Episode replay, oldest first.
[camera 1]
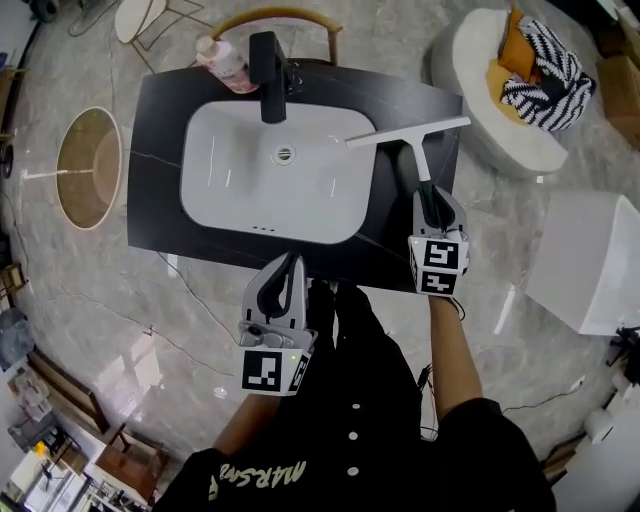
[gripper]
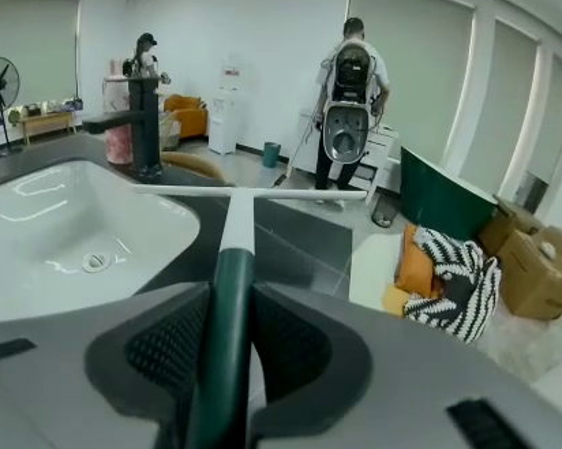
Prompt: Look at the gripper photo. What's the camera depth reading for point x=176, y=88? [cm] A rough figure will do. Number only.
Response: 261

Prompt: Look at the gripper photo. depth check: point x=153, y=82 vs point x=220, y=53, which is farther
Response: point x=220, y=53

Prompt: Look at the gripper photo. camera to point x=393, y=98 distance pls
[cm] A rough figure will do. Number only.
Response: 207

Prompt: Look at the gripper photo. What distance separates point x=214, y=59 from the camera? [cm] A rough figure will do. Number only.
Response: 225

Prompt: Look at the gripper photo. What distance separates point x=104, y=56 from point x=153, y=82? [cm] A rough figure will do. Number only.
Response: 436

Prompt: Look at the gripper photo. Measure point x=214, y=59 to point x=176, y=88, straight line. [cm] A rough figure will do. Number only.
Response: 88

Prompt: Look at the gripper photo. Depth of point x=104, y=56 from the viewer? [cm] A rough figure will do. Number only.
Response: 206

